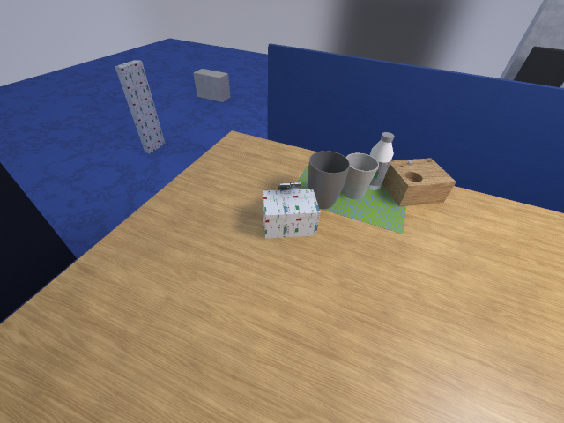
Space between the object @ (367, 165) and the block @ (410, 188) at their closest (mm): 63 mm
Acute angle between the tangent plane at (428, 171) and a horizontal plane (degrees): 0 deg
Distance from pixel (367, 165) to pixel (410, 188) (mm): 124 mm
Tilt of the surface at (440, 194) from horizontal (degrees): 90 deg
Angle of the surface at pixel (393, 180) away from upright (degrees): 0 deg
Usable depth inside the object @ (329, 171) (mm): 120 mm
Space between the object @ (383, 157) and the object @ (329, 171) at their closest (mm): 99 mm
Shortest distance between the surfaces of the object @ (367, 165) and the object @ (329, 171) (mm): 11 mm
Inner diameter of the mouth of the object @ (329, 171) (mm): 92 mm
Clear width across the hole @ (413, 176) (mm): 45 mm
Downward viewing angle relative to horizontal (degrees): 44 deg
